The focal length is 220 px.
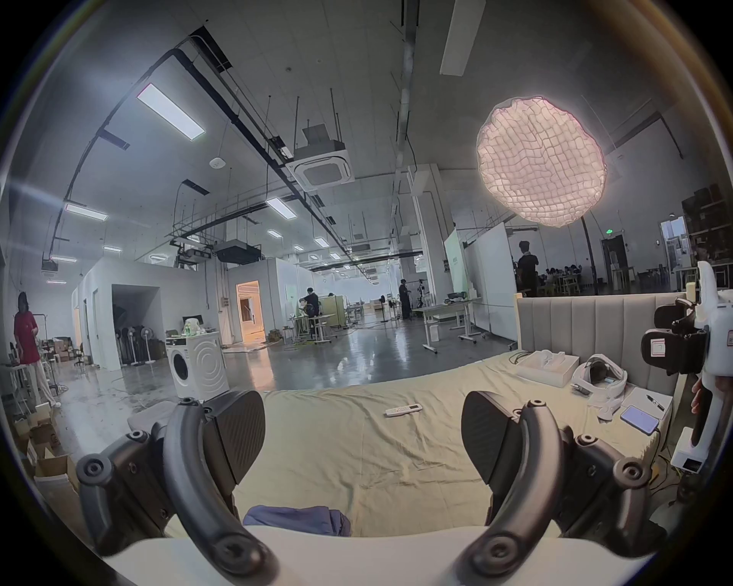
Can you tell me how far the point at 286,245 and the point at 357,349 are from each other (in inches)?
202.43

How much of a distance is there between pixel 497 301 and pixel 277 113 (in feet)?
18.825

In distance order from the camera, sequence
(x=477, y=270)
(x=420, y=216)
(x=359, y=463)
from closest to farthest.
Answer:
(x=359, y=463) → (x=477, y=270) → (x=420, y=216)

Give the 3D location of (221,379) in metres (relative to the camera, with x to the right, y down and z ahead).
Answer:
(-1.933, 1.134, 2.324)

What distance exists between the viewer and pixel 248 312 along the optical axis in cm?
714.8

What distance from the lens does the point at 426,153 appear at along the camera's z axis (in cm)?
550.4

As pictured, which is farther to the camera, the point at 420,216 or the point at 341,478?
the point at 420,216

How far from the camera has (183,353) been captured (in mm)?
1906

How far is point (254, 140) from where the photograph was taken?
2.535m

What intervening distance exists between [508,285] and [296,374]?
3633mm

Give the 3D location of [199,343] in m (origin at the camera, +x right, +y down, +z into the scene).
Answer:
(-2.048, 0.608, 2.096)

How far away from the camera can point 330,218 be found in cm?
786.2

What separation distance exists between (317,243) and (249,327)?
3992mm

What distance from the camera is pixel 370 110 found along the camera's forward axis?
380.0cm

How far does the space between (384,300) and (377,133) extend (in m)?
5.070

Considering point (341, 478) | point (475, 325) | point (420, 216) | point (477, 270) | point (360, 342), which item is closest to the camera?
point (341, 478)

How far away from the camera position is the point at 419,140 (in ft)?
16.064

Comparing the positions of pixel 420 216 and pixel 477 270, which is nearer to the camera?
pixel 477 270

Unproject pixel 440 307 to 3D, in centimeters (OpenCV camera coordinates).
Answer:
(121.0, 22.1, 344.0)

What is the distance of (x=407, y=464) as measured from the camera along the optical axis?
0.502 metres

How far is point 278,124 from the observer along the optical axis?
3675mm

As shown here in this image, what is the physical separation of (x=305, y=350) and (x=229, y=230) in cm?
536.0
